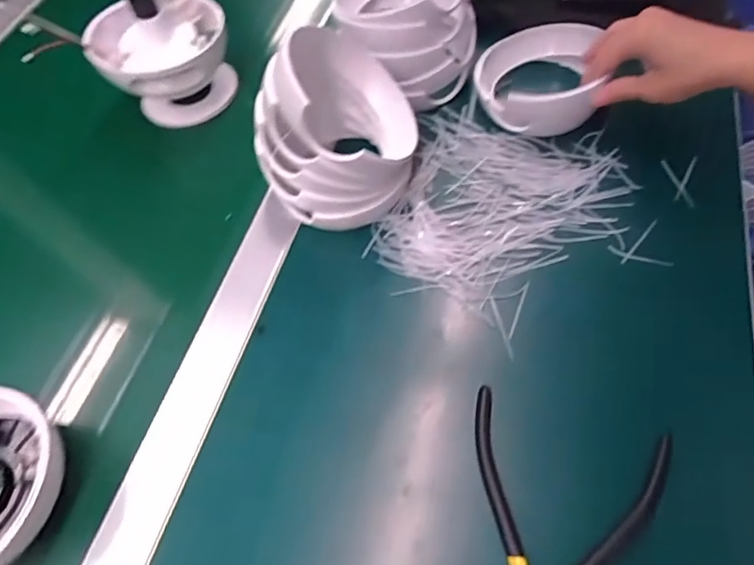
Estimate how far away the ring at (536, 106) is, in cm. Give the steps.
Edges: (472, 80), (602, 80)
Actual size ≈ 11.7 cm
Size in the image = 602 - 472 = 130 px
Focal length ≈ 530 px
Distance from the camera = focal length · actual size / size in the image = 530 · 11.7 / 130 = 47.7 cm
